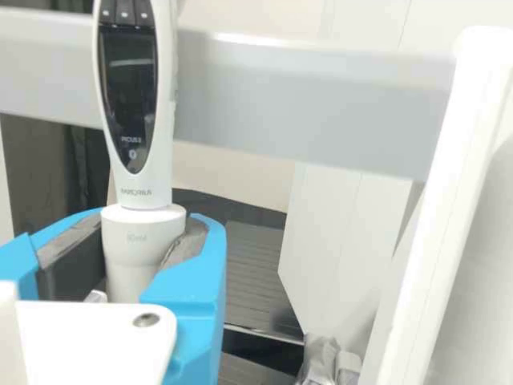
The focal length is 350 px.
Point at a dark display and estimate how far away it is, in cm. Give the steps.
Location: (127, 48)
Edges: (127, 26), (127, 169)
Size in pixels = 169 - 26 = 143 px
Actual size ≈ 4.1 cm
Depth = focal length · actual size / size in pixels = 350 · 4.1 / 143 = 10.0 cm
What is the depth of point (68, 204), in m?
1.137
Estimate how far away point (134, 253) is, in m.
0.109
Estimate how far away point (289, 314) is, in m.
0.509
